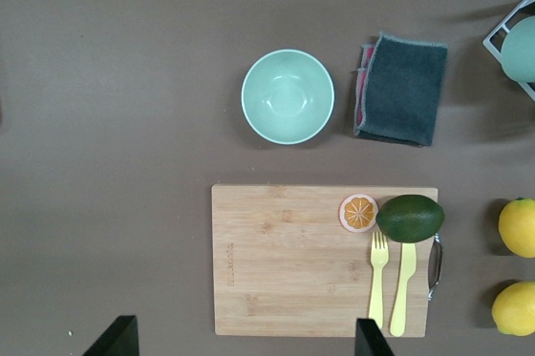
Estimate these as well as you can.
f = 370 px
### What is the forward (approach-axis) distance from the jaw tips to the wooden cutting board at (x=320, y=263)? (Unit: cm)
38.6 centimeters

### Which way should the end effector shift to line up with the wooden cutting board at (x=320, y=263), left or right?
right

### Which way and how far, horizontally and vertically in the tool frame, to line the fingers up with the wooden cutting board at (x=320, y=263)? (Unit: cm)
8.4 centimeters right, then 9.4 centimeters down

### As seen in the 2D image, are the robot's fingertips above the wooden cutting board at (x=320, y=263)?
no

